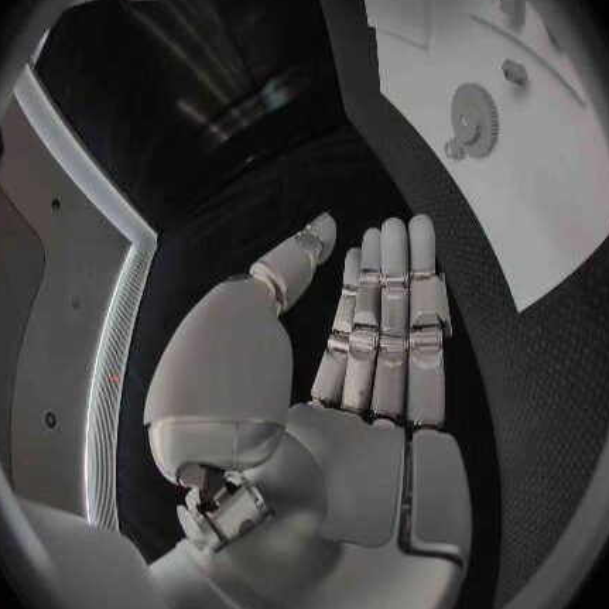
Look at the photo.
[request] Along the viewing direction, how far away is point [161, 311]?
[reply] 1216 mm
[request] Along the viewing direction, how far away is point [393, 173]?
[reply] 379 mm
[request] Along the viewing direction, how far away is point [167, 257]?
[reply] 1374 mm
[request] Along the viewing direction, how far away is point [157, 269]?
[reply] 1386 mm
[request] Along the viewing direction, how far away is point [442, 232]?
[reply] 256 mm
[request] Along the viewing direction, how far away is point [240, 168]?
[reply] 1261 mm
